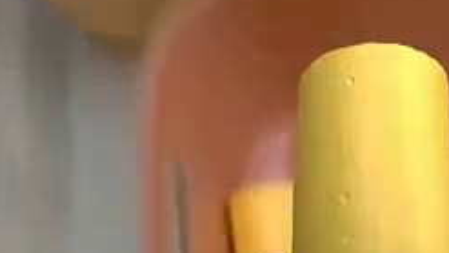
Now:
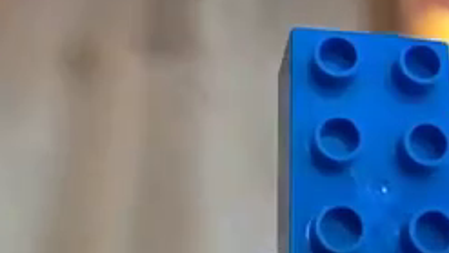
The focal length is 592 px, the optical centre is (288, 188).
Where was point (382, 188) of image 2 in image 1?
moved
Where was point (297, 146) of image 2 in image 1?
moved
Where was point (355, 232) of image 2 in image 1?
moved
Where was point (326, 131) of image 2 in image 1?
moved
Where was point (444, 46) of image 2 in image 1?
moved
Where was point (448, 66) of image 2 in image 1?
moved
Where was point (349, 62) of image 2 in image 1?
moved
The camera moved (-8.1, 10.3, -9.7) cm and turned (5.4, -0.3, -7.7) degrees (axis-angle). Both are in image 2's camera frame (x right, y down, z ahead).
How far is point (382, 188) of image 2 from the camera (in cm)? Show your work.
In image 1: it moved, so can't triangulate
Estimated depth ≈ 10.2 cm
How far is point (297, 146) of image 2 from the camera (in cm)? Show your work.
In image 1: it moved, so can't triangulate
Estimated depth ≈ 10.4 cm
